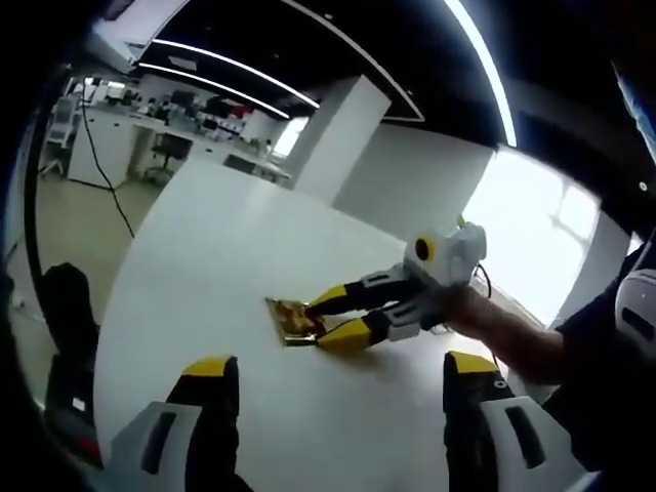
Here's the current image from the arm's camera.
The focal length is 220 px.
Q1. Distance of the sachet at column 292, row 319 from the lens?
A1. 21.0 cm

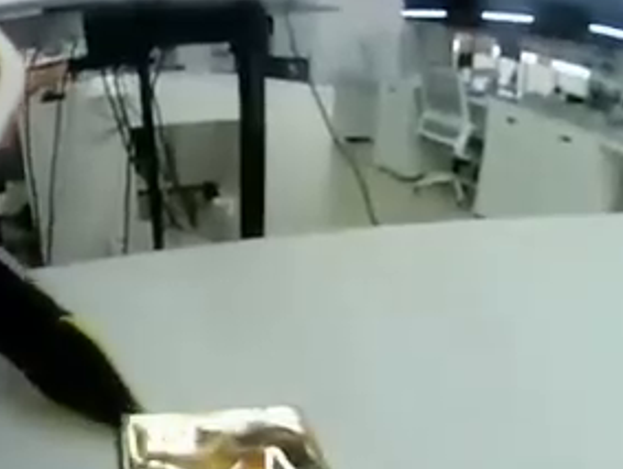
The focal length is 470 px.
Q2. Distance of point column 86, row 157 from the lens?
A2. 146.5 cm

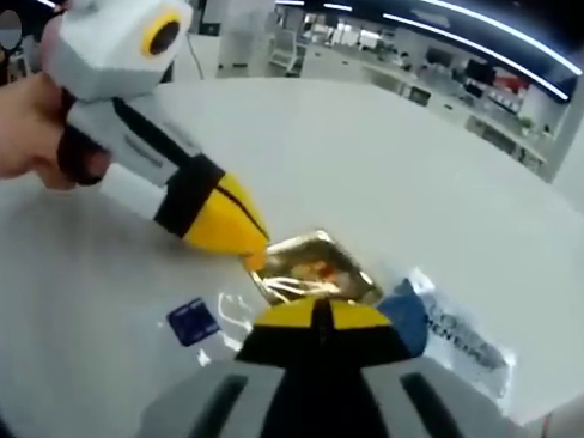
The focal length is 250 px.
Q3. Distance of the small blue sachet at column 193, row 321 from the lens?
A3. 11.2 cm

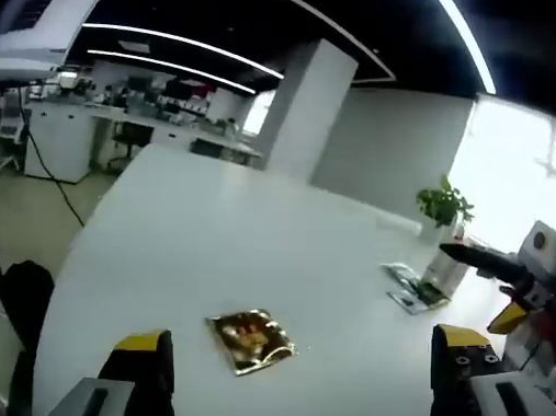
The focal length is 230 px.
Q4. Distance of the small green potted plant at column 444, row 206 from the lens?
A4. 97.8 cm

